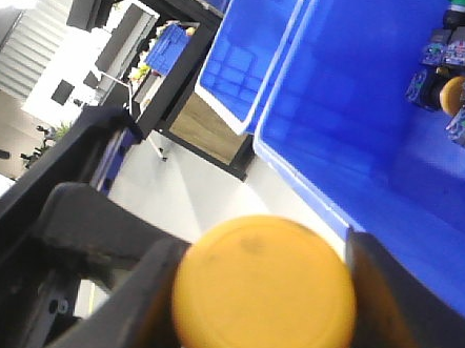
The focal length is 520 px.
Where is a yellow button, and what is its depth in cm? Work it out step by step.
Location: (265, 300)
Opposite edges: (173, 305), (355, 305)
Apparent span = 355 - 173 = 182 px
Actual span ≈ 3.4 cm
Distance = focal length · actual span / apparent span = 520 · 3.4 / 182 = 9.7 cm
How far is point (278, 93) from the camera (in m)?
0.526
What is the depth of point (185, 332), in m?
0.093
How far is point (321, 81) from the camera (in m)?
0.535
